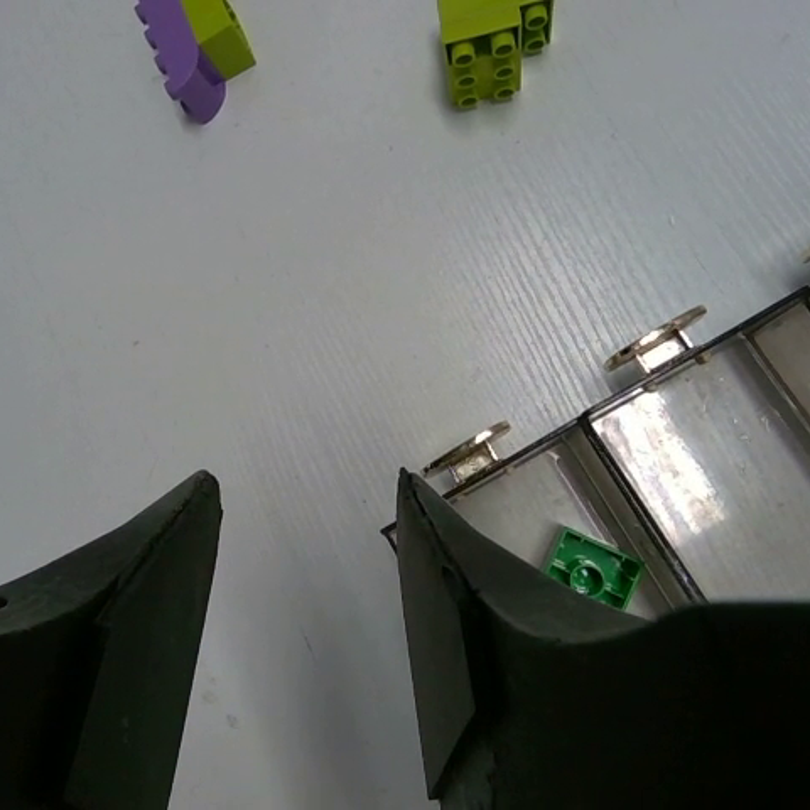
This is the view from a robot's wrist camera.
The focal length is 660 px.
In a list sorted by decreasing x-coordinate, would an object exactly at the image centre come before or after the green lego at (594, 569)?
After
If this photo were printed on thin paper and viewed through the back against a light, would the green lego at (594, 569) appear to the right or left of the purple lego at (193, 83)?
Left
